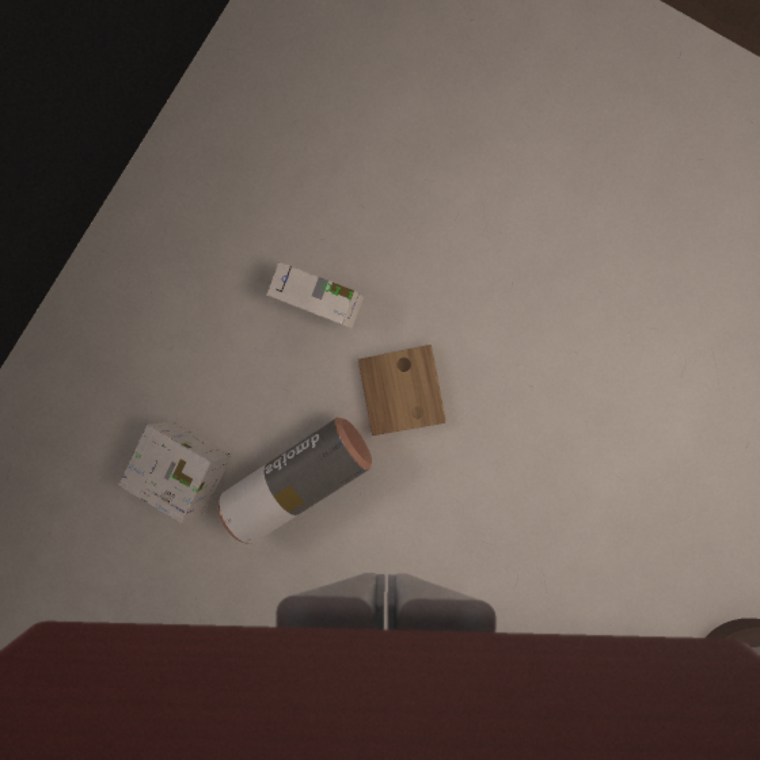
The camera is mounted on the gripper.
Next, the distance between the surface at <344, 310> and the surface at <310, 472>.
13.8 centimeters
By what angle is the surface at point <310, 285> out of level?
0 degrees
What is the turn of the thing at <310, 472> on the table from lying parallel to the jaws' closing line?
34 degrees
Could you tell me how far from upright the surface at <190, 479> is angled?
90 degrees
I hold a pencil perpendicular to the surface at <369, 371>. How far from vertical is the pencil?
0 degrees
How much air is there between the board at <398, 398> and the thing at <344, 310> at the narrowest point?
2.9 centimeters
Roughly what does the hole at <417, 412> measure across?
1.1 centimeters
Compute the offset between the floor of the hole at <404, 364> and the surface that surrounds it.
0.8 centimeters
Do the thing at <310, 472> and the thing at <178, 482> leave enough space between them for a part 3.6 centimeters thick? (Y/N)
N
